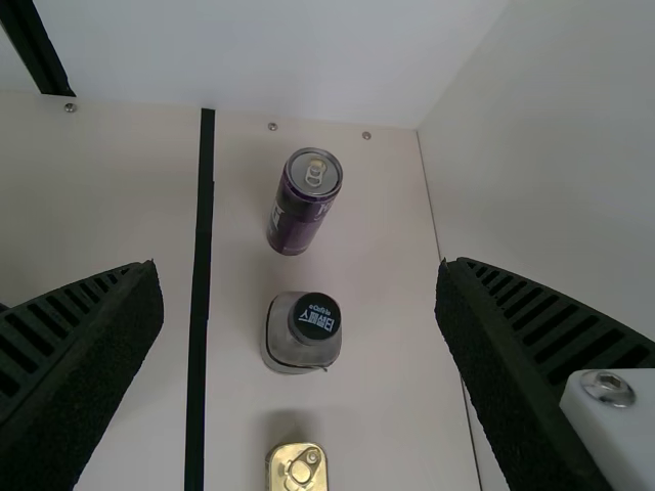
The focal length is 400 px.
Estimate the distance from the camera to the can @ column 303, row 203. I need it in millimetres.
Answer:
roughly 375 millimetres
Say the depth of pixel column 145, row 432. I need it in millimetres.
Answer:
roughly 393 millimetres
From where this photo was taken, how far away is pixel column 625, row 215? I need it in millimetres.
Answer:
roughly 312 millimetres
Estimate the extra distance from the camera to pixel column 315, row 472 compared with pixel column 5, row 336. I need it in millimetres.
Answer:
roughly 304 millimetres
